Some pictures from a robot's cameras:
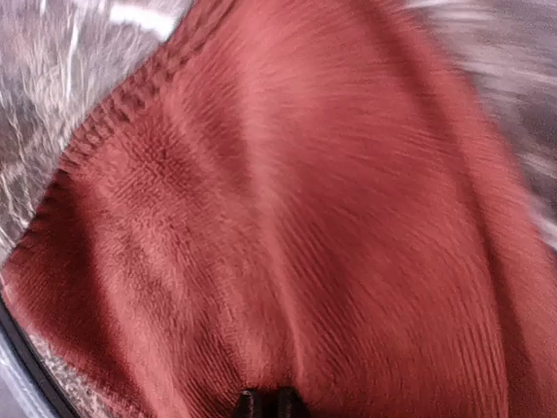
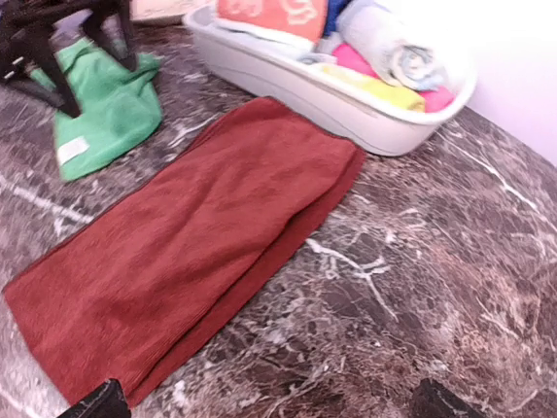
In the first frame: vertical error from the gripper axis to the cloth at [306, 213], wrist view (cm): up 6
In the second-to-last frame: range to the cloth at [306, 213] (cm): 8
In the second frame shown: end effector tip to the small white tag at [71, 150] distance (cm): 34
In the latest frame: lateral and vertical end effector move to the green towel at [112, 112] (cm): left 18 and up 7
